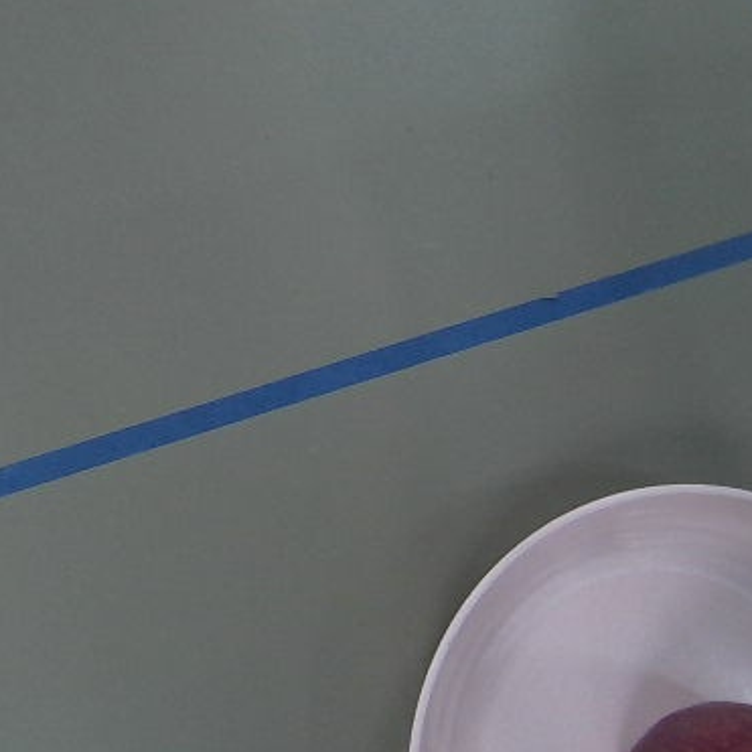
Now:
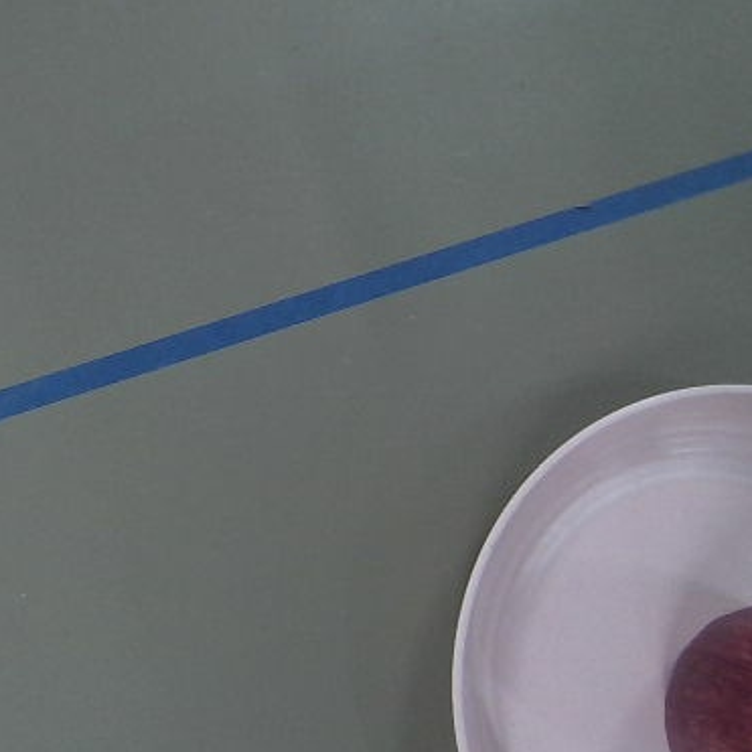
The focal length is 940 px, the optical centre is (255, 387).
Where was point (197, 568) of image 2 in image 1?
[163, 654]
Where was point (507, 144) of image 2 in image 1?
[476, 236]
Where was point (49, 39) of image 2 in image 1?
[26, 128]
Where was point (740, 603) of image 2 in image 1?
[694, 694]
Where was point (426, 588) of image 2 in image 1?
[387, 676]
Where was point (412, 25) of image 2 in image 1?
[384, 116]
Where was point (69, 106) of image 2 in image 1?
[45, 195]
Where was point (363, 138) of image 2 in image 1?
[334, 229]
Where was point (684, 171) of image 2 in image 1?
[650, 263]
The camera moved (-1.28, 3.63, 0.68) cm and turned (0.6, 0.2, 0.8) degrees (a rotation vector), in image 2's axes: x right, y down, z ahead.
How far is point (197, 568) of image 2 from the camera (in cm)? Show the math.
In image 1: (163, 654)
Lens distortion: small
Without the rotation = (163, 654) rotated by (-0.6, -0.2, -0.8) degrees = (163, 666)
Parallax in y = 666 - 568 = 98 px
Pixels from centre = 666 - 387 = 279 px
Depth = (focal length * move down - pixels from centre * move ahead) / parallax = (940 * 3.63 - 279 * 0.68) / 98 = (3412.2 - 189.72) / 98 = 3222.48 / 98 = 32.9 cm
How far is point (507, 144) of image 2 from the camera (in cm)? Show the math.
In image 1: (476, 236)
Lens distortion: small
Without the rotation = (476, 236) rotated by (-0.6, -0.2, -0.8) degrees = (470, 243)
Parallax in y = 243 - 144 = 99 px
Pixels from centre = 243 - 387 = -144 px
Depth = (focal length * move down - pixels from centre * move ahead) / parallax = (940 * 3.63 - (-144) * 0.68) / 99 = (3412.2 - (-97.92)) / 99 = 3510.12 / 99 = 35.5 cm
